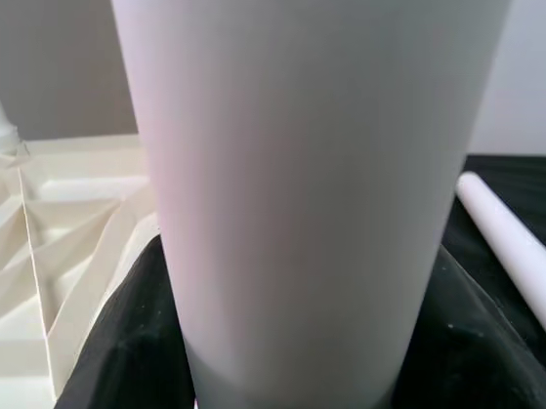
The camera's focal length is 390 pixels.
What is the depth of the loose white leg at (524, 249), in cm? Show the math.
Actual span ≈ 2.8 cm
Opposite edges: (502, 264), (538, 241)
Span in pixels = √((538 − 502)² + (264 − 241)²) = 43 px
Distance = focal length × actual span ÷ span in pixels = 390 × 2.8 ÷ 43 = 25.4 cm
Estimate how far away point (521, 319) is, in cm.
22.2
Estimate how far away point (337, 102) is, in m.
0.05
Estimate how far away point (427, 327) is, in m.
0.06
